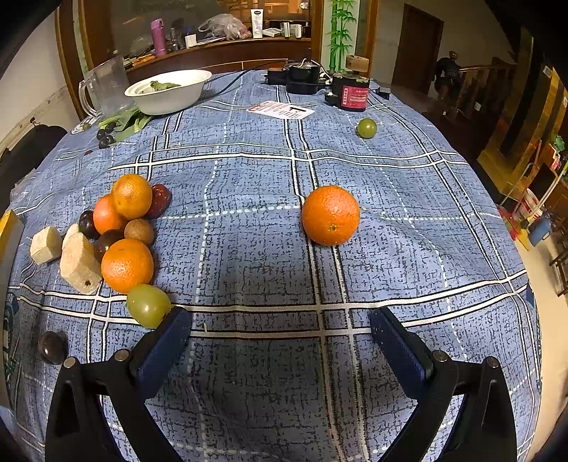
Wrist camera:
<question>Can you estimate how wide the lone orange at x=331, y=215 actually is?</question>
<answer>For the lone orange at x=331, y=215, the width is 1.4 inches.</answer>
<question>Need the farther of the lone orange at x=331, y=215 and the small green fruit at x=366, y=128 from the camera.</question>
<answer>Of the pair the lone orange at x=331, y=215 and the small green fruit at x=366, y=128, the one farther out is the small green fruit.</answer>
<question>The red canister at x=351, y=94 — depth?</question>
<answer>From the viewpoint of this photo, the red canister at x=351, y=94 is 9.7 inches away.</answer>
